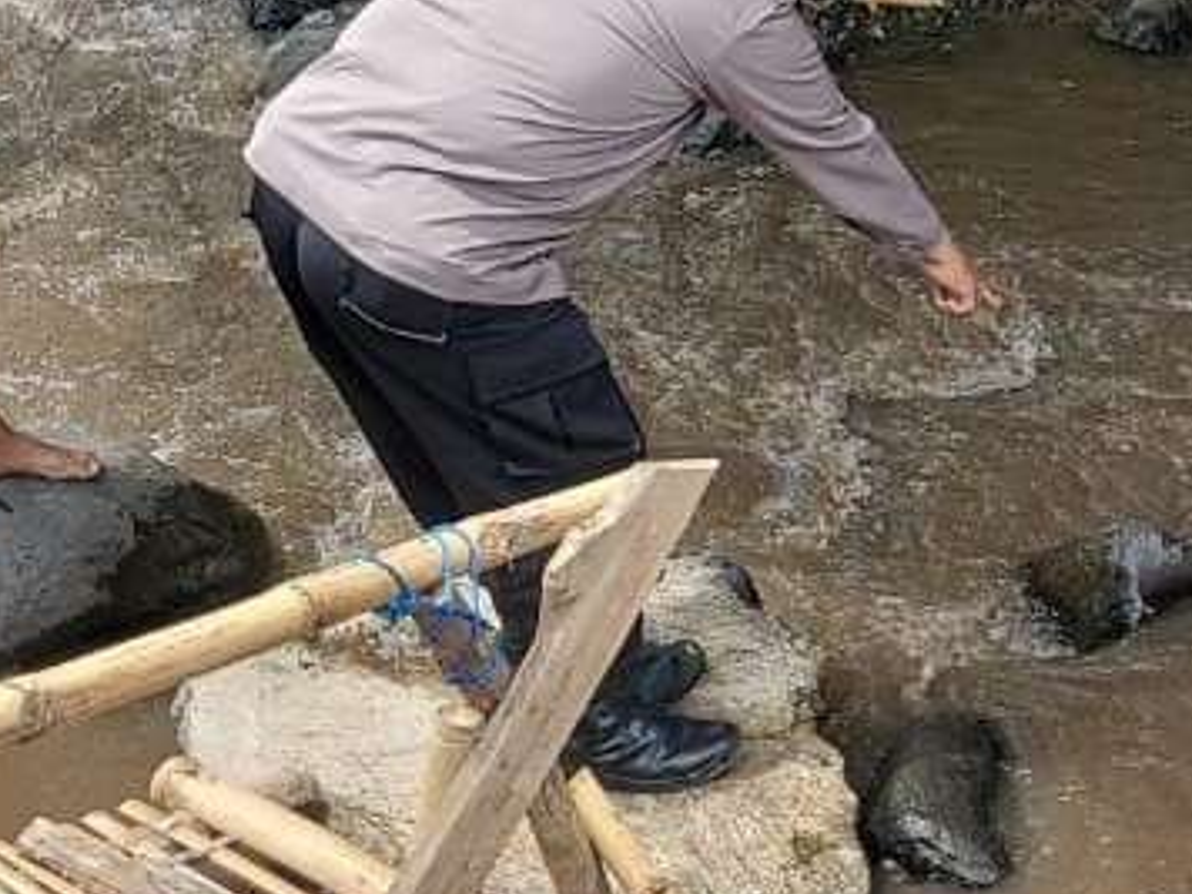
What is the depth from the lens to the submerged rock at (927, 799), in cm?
465.6
